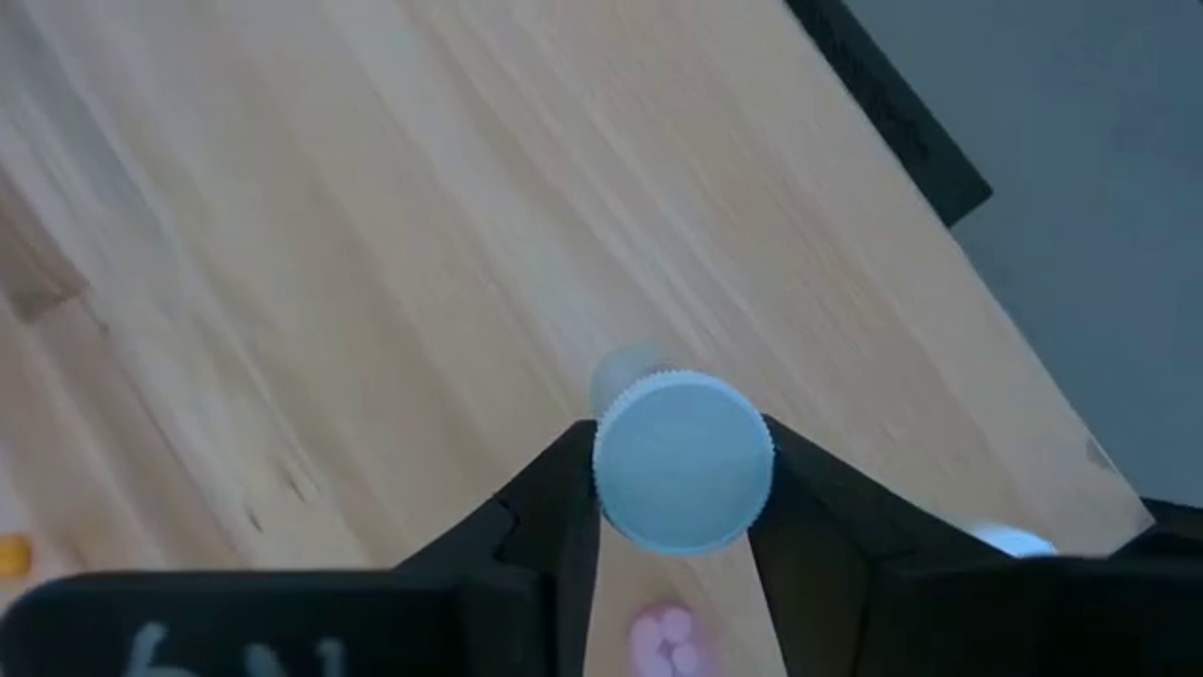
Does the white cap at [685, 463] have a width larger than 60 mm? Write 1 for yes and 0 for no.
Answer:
0
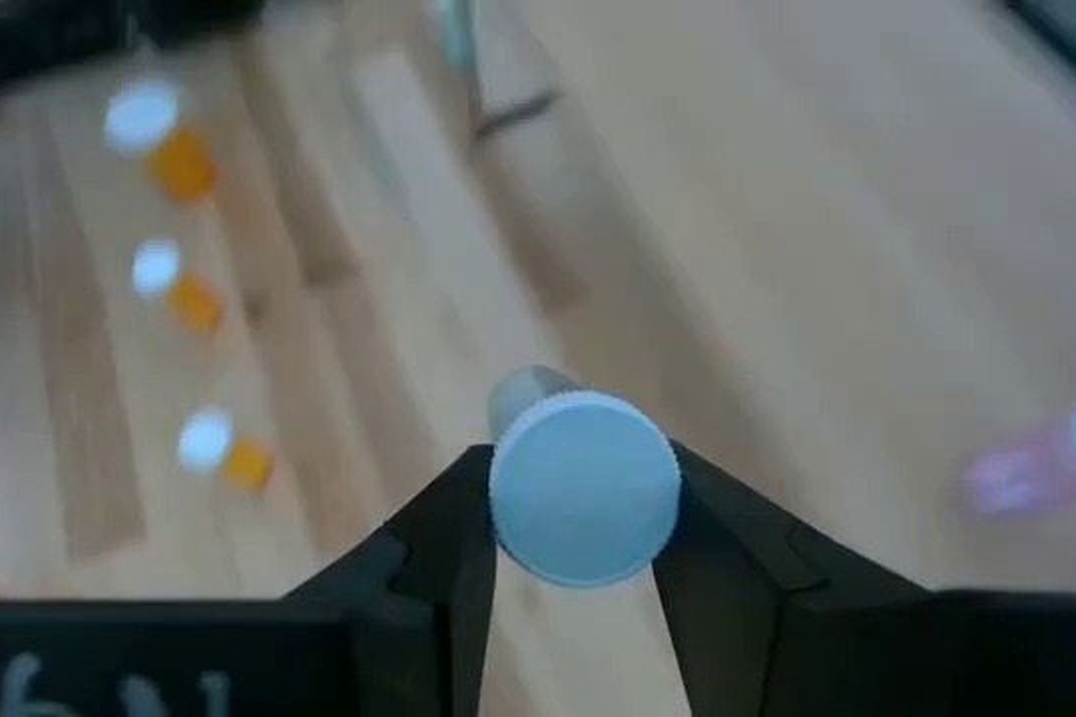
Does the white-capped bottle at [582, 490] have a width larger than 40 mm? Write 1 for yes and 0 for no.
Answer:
0
